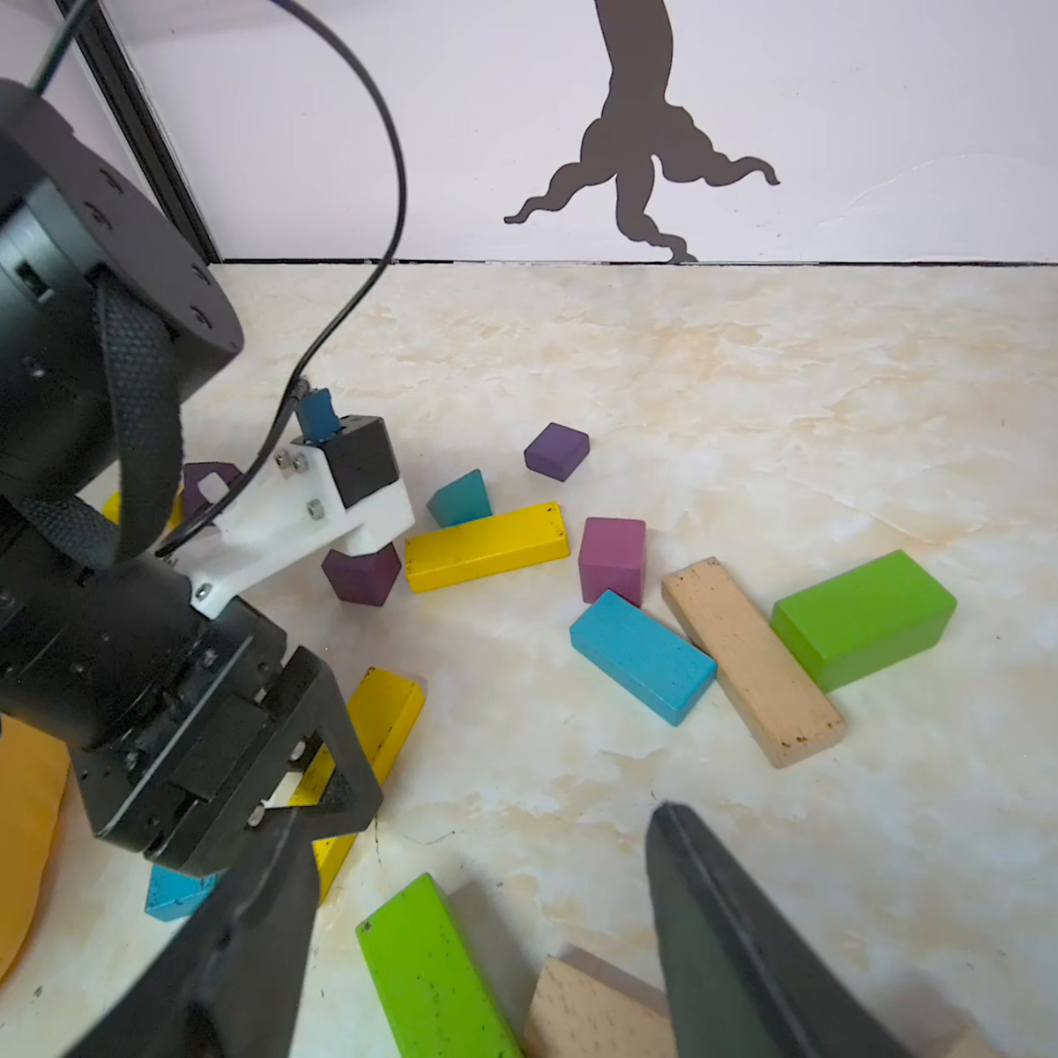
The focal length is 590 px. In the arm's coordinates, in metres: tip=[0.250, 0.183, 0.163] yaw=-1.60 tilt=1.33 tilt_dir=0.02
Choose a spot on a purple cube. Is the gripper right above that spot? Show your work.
Purple cube: at (610, 553)
Going straight down, the gripper lands at: (577, 1039)
Gap right in the image ≈ 0.038 m
Gap up in the image ≈ 0.164 m
Image right, in the arm's axes = (cos(yaw), sin(yaw)) = (cos(-1.60), sin(-1.60)) = (-0.029, -1.000)
Image up, in the arm's axes = (-sin(yaw), cos(yaw)) = (1.000, -0.029)
Move = gap right × image right + gap up × image up = 0.038 × (-0.029, -1.000) + 0.164 × (1.000, -0.029) = (0.163, -0.043) m
Target = tip + move = (0.250, 0.183) + (0.163, -0.043) = (0.413, 0.140) m
Length of the move = √(0.163² + (-0.043)²) = 0.169 m
Lined up (within 0.02 m)? 0.169 ≥ 0.02, so no
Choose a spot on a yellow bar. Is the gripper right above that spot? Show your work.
Yellow bar: at (493, 545)
Going straight down, the gripper lands at: (577, 1039)
Gap right in the image ≈ -0.022 m
Gap up in the image ≈ 0.195 m
Image right, in the arm's axes = (cos(yaw), sin(yaw)) = (cos(-1.60), sin(-1.60)) = (-0.029, -1.000)
Image up, in the arm's axes = (-sin(yaw), cos(yaw)) = (1.000, -0.029)
Move = gap right × image right + gap up × image up = -0.022 × (-0.029, -1.000) + 0.195 × (1.000, -0.029) = (0.196, 0.016) m
Target = tip + move = (0.250, 0.183) + (0.196, 0.016) = (0.446, 0.199) m
Length of the move = √(0.196² + 0.016²) = 0.197 m
Lined up (within 0.02 m)? 0.197 ≥ 0.02, so no
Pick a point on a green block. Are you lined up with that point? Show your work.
Green block: at (875, 614)
Going straight down, the gripper lands at: (577, 1039)
Gap right in the image ≈ 0.136 m
Gap up in the image ≈ 0.116 m
Image right, in the arm's axes = (cos(yaw), sin(yaw)) = (cos(-1.60), sin(-1.60)) = (-0.029, -1.000)
Image up, in the arm's axes = (-sin(yaw), cos(yaw)) = (1.000, -0.029)
Move = gap right × image right + gap up × image up = 0.136 × (-0.029, -1.000) + 0.116 × (1.000, -0.029) = (0.112, -0.139) m
Target = tip + move = (0.250, 0.183) + (0.112, -0.139) = (0.362, 0.044) m
Length of the move = √(0.112² + (-0.139)²) = 0.179 m
Lined up (within 0.02 m)? 0.179 ≥ 0.02, so no
